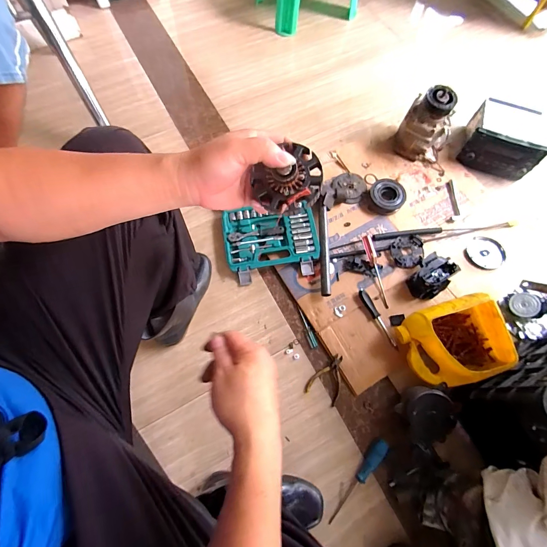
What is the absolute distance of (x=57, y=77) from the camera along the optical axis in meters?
1.083

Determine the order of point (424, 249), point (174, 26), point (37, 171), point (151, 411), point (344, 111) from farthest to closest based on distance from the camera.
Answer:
point (174, 26), point (344, 111), point (424, 249), point (151, 411), point (37, 171)

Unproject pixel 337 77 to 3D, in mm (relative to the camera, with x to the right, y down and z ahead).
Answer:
(241, -733, 1150)

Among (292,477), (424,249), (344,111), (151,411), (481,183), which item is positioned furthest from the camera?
(344,111)

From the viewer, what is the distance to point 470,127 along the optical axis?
1.019m

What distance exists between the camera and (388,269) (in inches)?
33.06

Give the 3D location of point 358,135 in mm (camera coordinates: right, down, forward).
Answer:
(286, -466, 1041)

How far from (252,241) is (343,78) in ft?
2.547

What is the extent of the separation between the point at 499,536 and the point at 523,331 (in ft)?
1.641

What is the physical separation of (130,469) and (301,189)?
0.391 m

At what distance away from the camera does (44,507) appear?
30.4 centimetres

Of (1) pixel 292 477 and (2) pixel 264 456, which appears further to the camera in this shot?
(1) pixel 292 477

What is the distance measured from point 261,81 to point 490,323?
42.29 inches

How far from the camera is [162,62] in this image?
1138mm

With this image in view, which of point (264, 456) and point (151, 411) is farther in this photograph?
point (151, 411)

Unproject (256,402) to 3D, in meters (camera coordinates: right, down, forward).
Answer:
(-0.016, 0.120, 0.287)

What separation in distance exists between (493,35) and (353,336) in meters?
1.481

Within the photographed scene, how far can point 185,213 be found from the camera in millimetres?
902

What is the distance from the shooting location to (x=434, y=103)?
2.857ft

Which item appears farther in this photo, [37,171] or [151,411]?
[151,411]

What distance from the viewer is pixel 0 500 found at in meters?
0.278

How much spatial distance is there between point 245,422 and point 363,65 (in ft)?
4.446

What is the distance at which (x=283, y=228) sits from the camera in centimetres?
85.5
